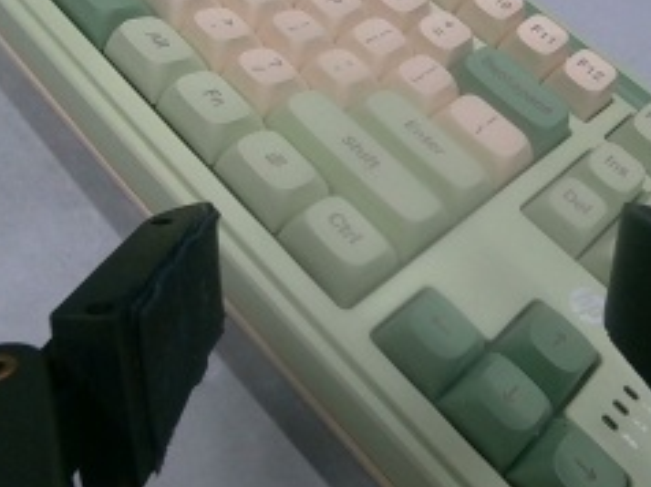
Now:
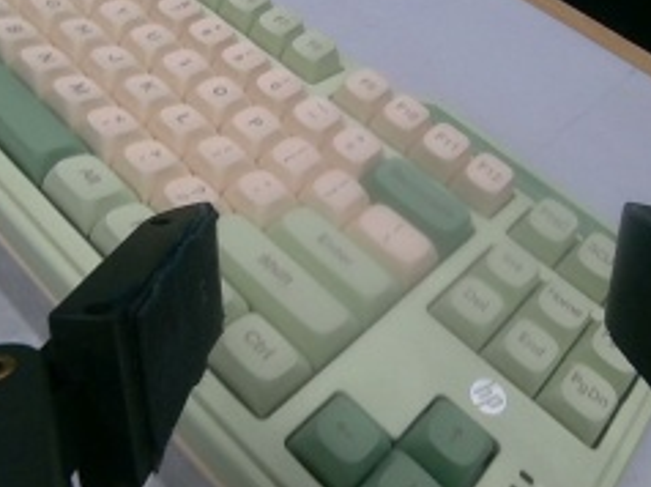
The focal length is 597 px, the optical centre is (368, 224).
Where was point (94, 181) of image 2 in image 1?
[162, 46]
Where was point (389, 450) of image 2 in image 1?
[484, 351]
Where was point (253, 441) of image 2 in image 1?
[337, 332]
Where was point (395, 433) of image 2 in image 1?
[489, 335]
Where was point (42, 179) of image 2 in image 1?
[105, 40]
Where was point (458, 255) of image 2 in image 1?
[555, 155]
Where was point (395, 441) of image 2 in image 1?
[489, 343]
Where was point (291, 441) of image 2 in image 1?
[377, 335]
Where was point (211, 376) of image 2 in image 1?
[291, 259]
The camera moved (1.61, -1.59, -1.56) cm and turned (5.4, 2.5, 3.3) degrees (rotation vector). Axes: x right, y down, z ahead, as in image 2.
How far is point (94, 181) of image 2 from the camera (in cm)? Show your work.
In image 1: (162, 46)
Lens distortion: small
With the camera's turn undone = (162, 46) rotated by (-5.4, -2.5, -3.3) degrees = (129, 116)
Disparity in y = 116 - 181 = -65 px
Pixels from centre = 116 - 224 = -108 px
Depth = (focal length * move down - pixels from centre * move ahead) / disparity = (597 * (-1.59) - (-108) * (-1.56)) / (-65) = (-949.23 - 168.48) / (-65) = -1117.71 / (-65) = 17.2 cm
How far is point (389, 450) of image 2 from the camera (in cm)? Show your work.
In image 1: (484, 351)
Lens distortion: small
With the camera's turn undone = (484, 351) rotated by (-5.4, -2.5, -3.3) degrees = (469, 404)
Disparity in x = 469 - 389 = 80 px
Pixels from centre = 469 - 368 = 101 px
Depth = (focal length * move right - pixels from centre * move ahead) / disparity = (597 * 1.61 - 101 * (-1.56)) / 80 = (961.17 - (-157.56)) / 80 = 1118.73 / 80 = 14.0 cm
